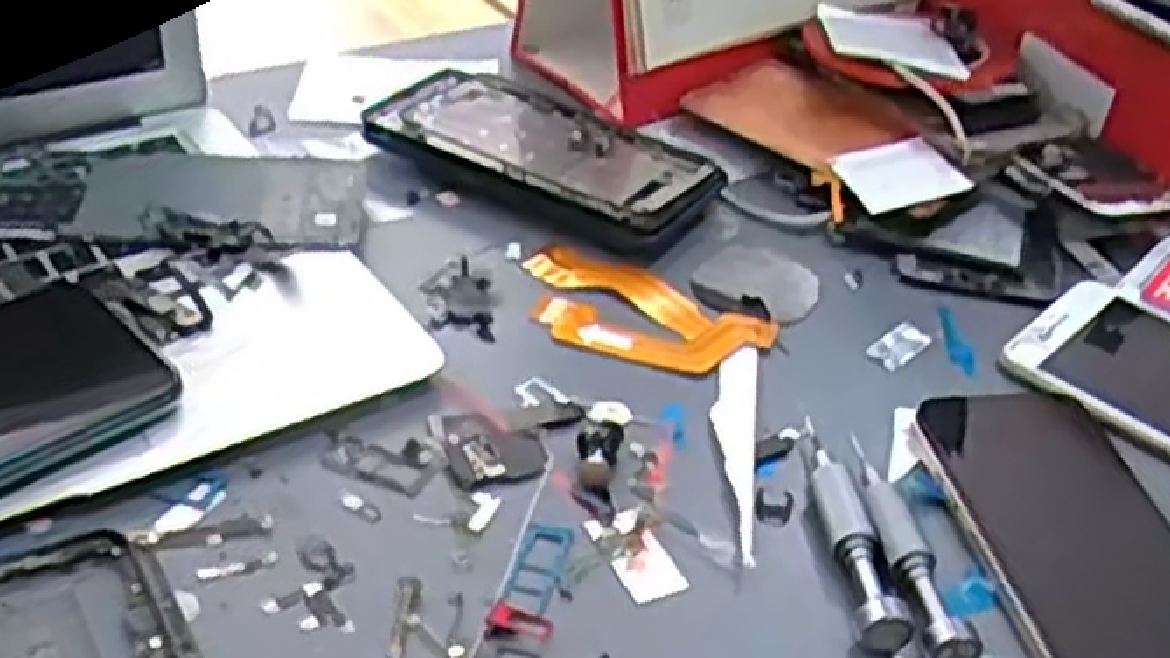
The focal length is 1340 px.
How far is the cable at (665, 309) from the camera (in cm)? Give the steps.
Opposite edges: (522, 267), (775, 343)
Real size ≈ 10.8 cm
Size in pixels = √((775 - 522)² + (343 - 267)²) = 264 px
Distance from the camera = focal length · real size / size in pixels = 1340 · 10.8 / 264 = 54.8 cm
